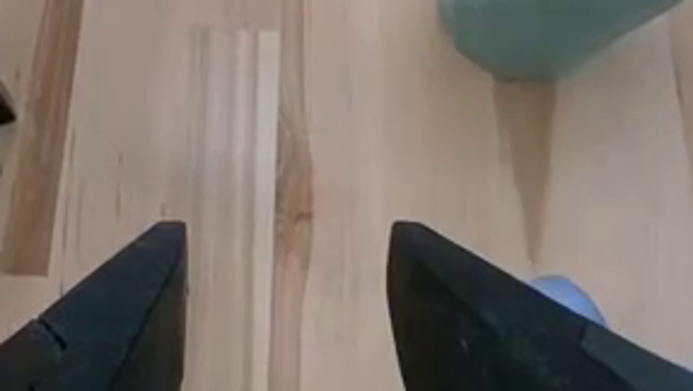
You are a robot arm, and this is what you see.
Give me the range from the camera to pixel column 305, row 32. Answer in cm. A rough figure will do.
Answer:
Estimated at 34 centimetres.
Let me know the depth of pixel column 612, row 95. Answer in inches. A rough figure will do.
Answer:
Pixel column 612, row 95 sits about 14 inches away.
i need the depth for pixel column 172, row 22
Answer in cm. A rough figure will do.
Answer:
About 33 centimetres from the camera.
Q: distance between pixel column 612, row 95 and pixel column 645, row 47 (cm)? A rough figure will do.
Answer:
About 3 centimetres, straight-line.
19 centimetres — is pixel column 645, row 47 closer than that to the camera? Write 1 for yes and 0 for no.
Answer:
0
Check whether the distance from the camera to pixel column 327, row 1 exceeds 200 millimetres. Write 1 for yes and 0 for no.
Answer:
1
